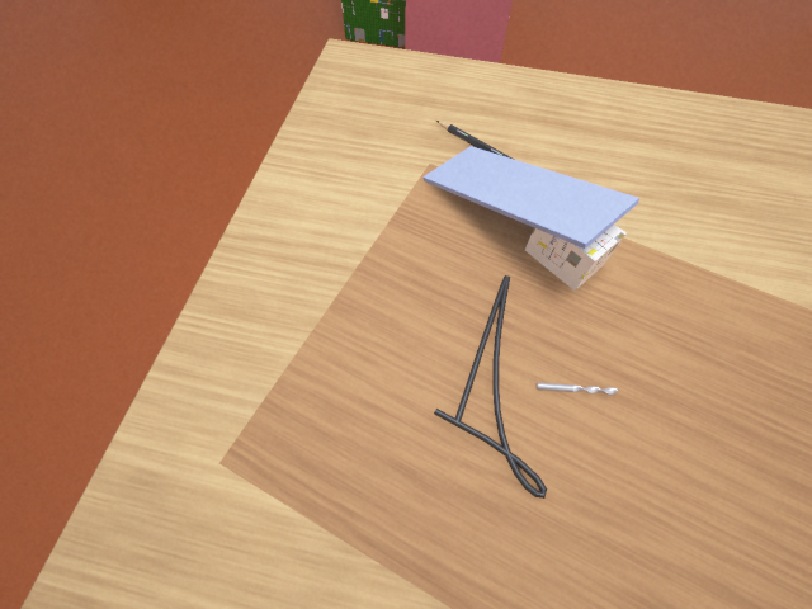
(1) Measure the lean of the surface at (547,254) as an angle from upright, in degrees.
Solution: 0 deg
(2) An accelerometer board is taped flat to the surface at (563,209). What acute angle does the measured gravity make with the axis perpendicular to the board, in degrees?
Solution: 21 deg
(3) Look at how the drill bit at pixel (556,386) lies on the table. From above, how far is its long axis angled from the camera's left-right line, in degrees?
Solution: 4 deg
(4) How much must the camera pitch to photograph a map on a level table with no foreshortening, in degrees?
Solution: 29 deg
